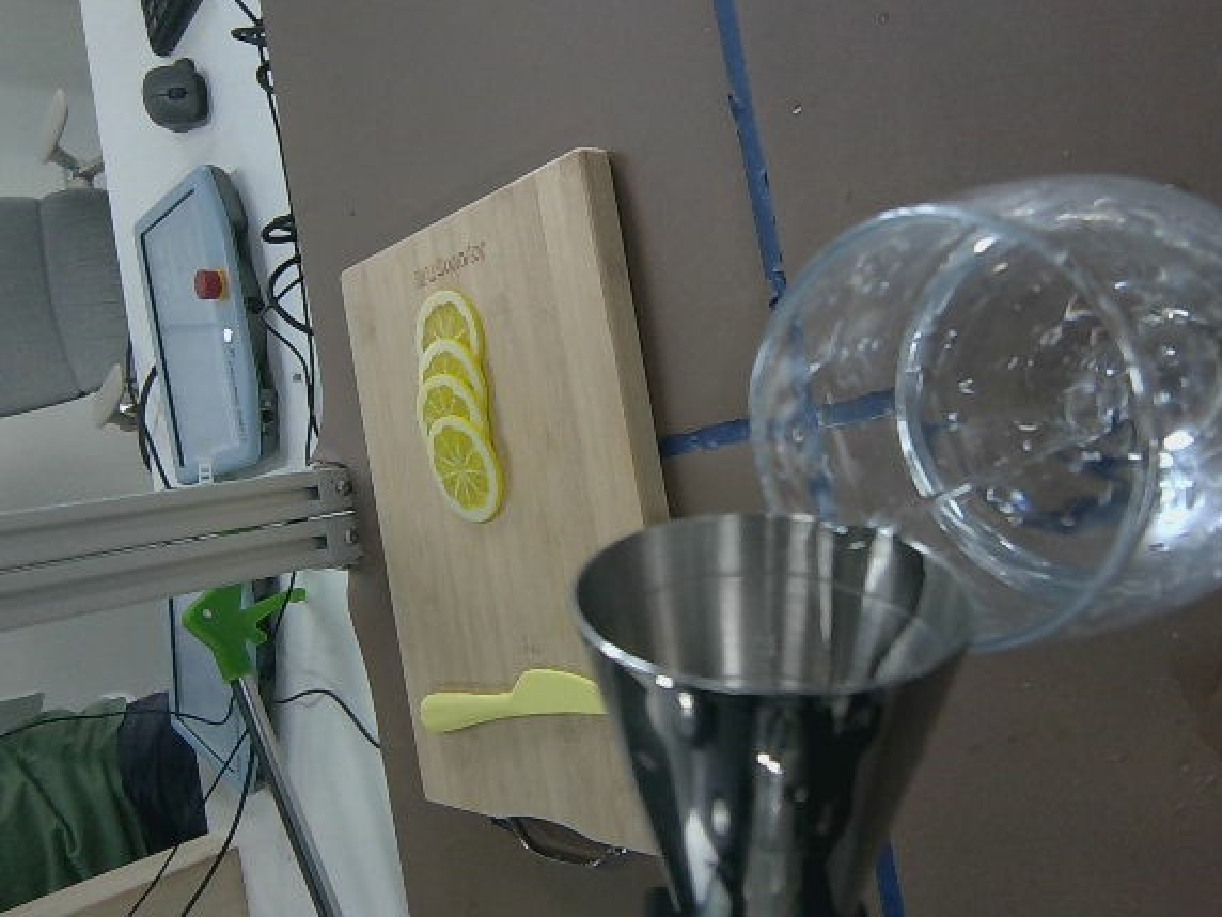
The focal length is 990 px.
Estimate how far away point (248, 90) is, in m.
0.959
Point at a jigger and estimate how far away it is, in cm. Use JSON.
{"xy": [776, 655], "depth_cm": 17.1}
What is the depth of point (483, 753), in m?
0.556
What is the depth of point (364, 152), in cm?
61.8
